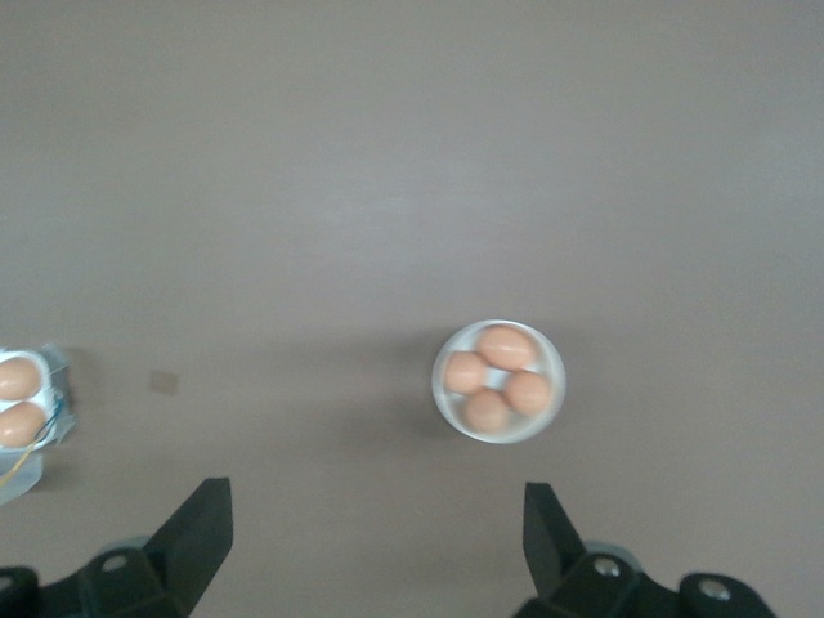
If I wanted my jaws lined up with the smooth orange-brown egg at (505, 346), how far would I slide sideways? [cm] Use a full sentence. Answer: For the fingers to line up with the smooth orange-brown egg at (505, 346), the hand should shift 9.9 cm to the right.
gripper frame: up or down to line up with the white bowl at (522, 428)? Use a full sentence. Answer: To aim directly at the white bowl at (522, 428), the end effector must shift, in its own frame, down.
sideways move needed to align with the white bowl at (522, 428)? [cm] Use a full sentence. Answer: Laterally, the white bowl at (522, 428) lies away from the gripper tips by 11.6 cm to the right.
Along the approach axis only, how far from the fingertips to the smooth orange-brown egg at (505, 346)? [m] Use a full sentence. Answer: Along the tool axis, the smooth orange-brown egg at (505, 346) sits beyond the tool tip by 0.307 m.
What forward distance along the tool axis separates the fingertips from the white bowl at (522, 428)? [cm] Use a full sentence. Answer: The remaining forward travel before the fingers are even with the white bowl at (522, 428) is 30.3 cm.
